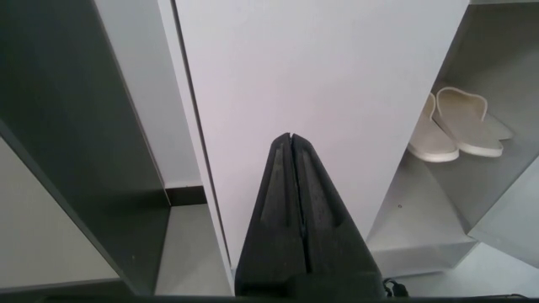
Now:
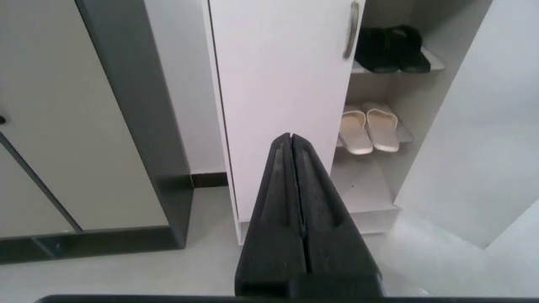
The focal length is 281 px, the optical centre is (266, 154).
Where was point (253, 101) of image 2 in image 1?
[254, 56]
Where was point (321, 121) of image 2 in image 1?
[386, 102]
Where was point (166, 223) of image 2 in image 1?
[113, 274]
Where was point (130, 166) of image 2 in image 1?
[23, 190]
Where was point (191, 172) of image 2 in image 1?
[166, 185]
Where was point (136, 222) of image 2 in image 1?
[64, 274]
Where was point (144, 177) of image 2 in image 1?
[56, 208]
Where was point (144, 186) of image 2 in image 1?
[61, 223]
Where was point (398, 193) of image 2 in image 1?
[482, 217]
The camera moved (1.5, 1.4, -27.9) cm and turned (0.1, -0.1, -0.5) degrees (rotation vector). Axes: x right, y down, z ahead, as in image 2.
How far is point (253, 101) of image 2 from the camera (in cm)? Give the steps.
Same point in image 1: (254, 56)
Lens distortion: small
With the camera's turn undone = (254, 56) rotated by (-0.1, 0.1, 0.5) degrees = (255, 56)
Shift in y = 56 - 101 = -45 px
Pixels from centre = 56 - 154 = -98 px
Depth = (focal length · move down - pixels from centre · move ahead) / shift = (281 · 1.4 - (-98) · (-27.9)) / (-45) = (393.4 - 2734.2) / (-45) = -2340.8 / (-45) = 52.0 cm
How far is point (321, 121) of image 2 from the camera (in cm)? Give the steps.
Same point in image 1: (386, 102)
Lens distortion: small
With the camera's turn undone = (386, 102) rotated by (-0.1, 0.1, 0.5) degrees = (387, 104)
Shift in x = 387 - 321 = 66 px
Pixels from centre = 387 - 266 = 121 px
Depth = (focal length · move right - pixels from centre · move ahead) / shift = (281 · 1.5 - 121 · (-27.9)) / 66 = (421.5 - (-3375.9)) / 66 = 3797.4 / 66 = 57.5 cm
